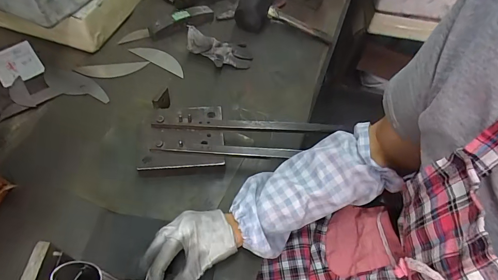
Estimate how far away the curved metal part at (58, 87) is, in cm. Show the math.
Opposite edges: (9, 94), (104, 90)
Real size ≈ 18.8 cm
Size in pixels = √((104 - 9)² + (94 - 90)²) = 95 px
Focal length ≈ 310 px
Depth = focal length × real size / size in pixels = 310 × 18.8 / 95 = 61.3 cm
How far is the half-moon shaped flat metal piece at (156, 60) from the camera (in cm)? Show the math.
Opposite edges: (128, 49), (183, 78)
Real size ≈ 13.5 cm
Size in pixels = √((183 - 128)² + (78 - 49)²) = 62 px
Depth = focal length × real size / size in pixels = 310 × 13.5 / 62 = 67.5 cm
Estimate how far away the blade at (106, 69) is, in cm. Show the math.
Opposite edges: (73, 69), (149, 63)
Real size ≈ 15.8 cm
Size in pixels = √((149 - 73)² + (69 - 63)²) = 76 px
Depth = focal length × real size / size in pixels = 310 × 15.8 / 76 = 64.4 cm
